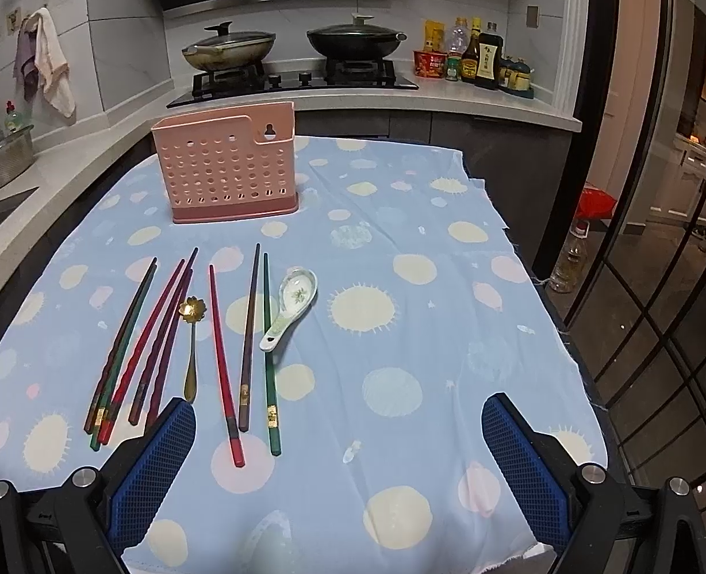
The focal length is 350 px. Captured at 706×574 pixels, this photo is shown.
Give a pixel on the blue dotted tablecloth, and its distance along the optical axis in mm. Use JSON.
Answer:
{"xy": [425, 318], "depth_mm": 338}

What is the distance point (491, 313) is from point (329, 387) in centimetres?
18.5

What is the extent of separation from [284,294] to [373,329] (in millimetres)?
98

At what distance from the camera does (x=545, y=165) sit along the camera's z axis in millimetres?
1030

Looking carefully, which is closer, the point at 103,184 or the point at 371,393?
the point at 371,393

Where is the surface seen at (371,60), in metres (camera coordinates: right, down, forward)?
(0.069, -0.762, 1.021)

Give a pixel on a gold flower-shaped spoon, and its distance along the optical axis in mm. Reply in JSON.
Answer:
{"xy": [192, 341], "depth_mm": 309}

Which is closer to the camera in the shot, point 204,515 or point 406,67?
point 204,515

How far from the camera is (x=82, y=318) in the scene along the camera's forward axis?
1.060 feet

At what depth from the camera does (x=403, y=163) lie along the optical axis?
625 millimetres

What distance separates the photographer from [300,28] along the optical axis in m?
1.150

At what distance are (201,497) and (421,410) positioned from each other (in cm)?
17.8

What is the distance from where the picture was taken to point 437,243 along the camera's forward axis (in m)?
0.435

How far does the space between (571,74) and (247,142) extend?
1111 mm

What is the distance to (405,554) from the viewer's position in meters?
0.178

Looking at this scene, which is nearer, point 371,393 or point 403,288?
point 371,393

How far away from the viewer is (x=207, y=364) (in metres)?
0.290

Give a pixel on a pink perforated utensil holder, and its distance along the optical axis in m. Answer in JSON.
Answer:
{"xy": [226, 172], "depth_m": 0.427}

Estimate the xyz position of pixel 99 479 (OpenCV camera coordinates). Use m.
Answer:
(-0.060, 0.045, 0.059)

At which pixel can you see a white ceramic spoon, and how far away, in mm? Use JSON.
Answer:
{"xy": [290, 307], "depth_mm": 340}

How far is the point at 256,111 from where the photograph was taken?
17.10 inches
